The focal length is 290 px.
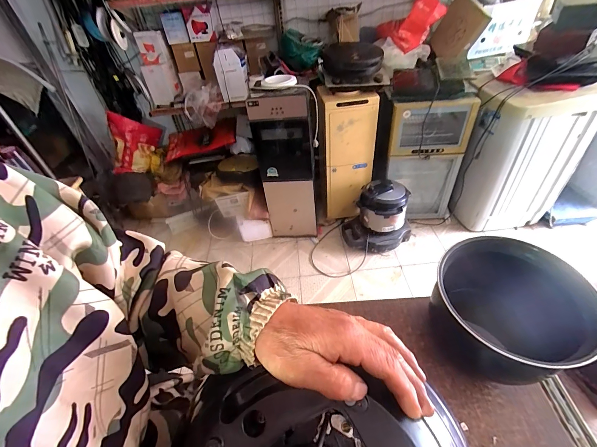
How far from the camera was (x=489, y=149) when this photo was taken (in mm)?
1549

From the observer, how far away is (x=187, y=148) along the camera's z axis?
2064 mm

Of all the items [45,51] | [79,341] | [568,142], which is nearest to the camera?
[79,341]

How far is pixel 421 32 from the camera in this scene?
158.1 centimetres

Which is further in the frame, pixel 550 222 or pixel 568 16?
pixel 550 222

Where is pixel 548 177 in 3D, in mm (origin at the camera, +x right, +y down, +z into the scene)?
(1420, -263, 1645)

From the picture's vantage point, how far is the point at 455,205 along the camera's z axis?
188.2 cm

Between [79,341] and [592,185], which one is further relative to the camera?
[592,185]

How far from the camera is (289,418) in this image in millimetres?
253

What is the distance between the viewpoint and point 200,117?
71.08 inches

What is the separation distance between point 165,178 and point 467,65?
2065 millimetres

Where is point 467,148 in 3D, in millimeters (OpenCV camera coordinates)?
(952, -420, 1630)

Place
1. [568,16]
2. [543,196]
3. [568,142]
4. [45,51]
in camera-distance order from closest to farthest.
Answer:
[568,16] < [568,142] < [543,196] < [45,51]

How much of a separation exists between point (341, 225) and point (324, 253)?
277mm

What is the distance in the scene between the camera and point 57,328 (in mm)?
220

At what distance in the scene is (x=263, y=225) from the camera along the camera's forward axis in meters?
1.873

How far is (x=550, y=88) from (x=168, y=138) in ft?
7.631

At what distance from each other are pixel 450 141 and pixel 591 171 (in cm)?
107.5

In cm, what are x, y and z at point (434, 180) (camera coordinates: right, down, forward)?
(89.3, -28.4, 189.7)

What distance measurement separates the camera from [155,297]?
30.9 cm

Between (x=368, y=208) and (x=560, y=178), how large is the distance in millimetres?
1123

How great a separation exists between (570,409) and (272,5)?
1.862m

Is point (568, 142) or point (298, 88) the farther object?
point (568, 142)
